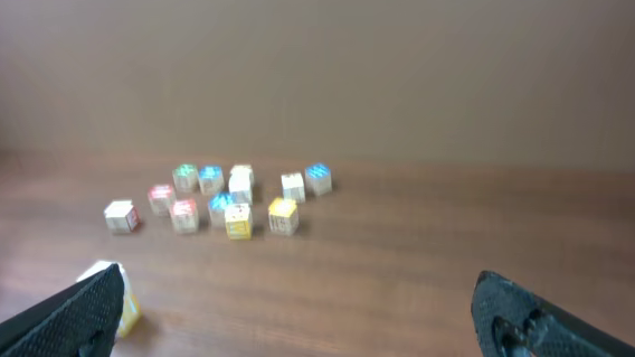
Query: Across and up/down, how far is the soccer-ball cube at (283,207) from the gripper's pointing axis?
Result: 2.2 cm left; 18.8 cm down.
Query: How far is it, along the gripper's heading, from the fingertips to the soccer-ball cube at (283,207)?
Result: 33.1 cm.
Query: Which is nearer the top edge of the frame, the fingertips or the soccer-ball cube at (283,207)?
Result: The soccer-ball cube at (283,207).
